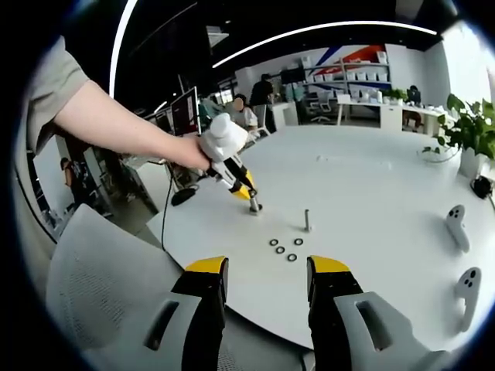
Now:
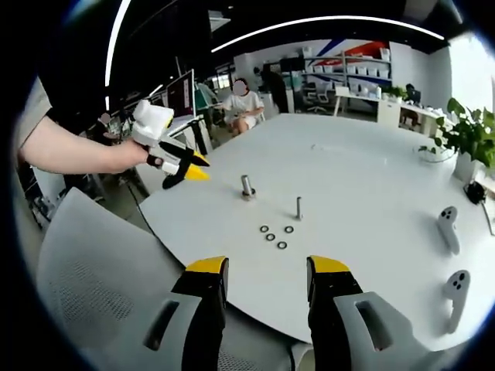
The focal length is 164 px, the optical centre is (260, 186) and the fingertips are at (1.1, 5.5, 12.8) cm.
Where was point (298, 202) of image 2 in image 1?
[307, 214]
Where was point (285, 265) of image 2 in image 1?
[294, 277]
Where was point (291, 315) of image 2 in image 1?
[297, 324]
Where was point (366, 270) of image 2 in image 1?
[372, 276]
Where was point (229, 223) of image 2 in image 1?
[238, 238]
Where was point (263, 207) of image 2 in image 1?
[271, 221]
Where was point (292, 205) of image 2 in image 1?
[301, 217]
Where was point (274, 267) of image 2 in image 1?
[282, 279]
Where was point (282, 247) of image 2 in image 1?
[291, 259]
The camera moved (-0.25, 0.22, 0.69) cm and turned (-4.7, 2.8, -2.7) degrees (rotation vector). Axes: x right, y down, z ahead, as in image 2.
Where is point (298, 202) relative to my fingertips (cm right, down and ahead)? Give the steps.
Same point in image 1: (307, 214)
Lens distortion: small
Without the rotation = (307, 214) rotated by (4.7, -2.8, 2.7) degrees = (297, 202)
Parallax in x = 297 - 298 = -1 px, too small to triangulate
Estimated depth ~ 31.2 cm
Right of the camera ~ 7.5 cm
Down from the camera ~ 3.0 cm
From the fingertips = (right, down, depth) - fingertips = (7.5, 3.0, 31.2) - (1.1, 5.5, 12.8) = (6.4, -2.5, 18.4) cm
Between the fingers? no
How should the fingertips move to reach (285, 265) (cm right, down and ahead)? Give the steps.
Same point in image 1: (294, 277)
Lens distortion: too large to triangulate
Estimated depth ~ 26.0 cm
Right of the camera ~ 4.4 cm
Down from the camera ~ 13.8 cm
From the fingertips = (right, down, depth) - fingertips = (4.4, 13.8, 26.0) - (1.1, 5.5, 12.8) = (3.3, 8.3, 13.2) cm
Between the fingers? no
